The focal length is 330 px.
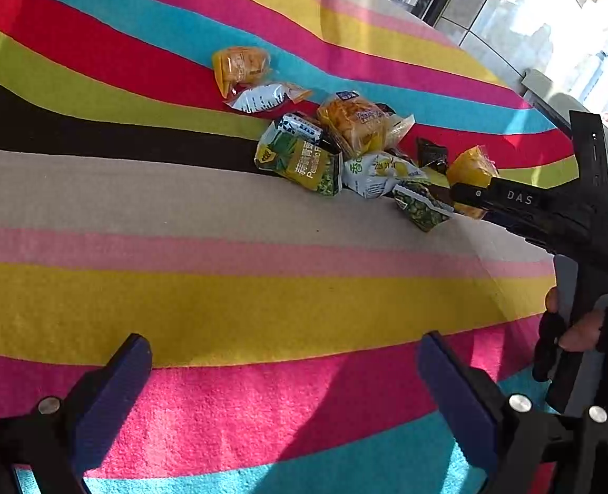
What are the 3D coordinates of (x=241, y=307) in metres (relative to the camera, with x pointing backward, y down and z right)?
(-0.144, 0.027, -0.028)

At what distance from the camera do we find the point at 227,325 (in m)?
0.135

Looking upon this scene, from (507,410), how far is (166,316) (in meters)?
0.127

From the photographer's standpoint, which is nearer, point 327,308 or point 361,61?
point 327,308

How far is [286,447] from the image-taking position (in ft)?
0.358

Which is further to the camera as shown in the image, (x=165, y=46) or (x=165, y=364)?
(x=165, y=46)

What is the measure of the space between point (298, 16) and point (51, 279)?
37.8 cm

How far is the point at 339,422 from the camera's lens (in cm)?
12.5

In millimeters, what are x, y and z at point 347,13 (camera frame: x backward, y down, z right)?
(-338, -300, 61)

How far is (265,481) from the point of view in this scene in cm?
9.7

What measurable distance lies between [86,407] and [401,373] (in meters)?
0.144

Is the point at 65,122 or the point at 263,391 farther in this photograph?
the point at 65,122

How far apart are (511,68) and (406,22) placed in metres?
0.390

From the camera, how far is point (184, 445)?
94 millimetres

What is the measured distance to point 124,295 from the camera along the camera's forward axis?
0.122 metres

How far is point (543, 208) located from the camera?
6.70 inches

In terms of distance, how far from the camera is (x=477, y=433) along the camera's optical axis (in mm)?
67

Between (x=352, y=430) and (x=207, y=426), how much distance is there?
62mm

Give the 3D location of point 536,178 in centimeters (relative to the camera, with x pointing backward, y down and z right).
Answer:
(-40.9, -10.7, 37.0)

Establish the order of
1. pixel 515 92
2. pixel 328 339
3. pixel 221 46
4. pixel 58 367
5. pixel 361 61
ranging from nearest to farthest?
pixel 58 367 < pixel 328 339 < pixel 221 46 < pixel 361 61 < pixel 515 92

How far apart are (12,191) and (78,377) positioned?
11.3 cm

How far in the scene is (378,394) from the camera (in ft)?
0.464

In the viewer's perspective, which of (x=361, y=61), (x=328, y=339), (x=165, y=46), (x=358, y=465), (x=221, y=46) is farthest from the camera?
(x=361, y=61)
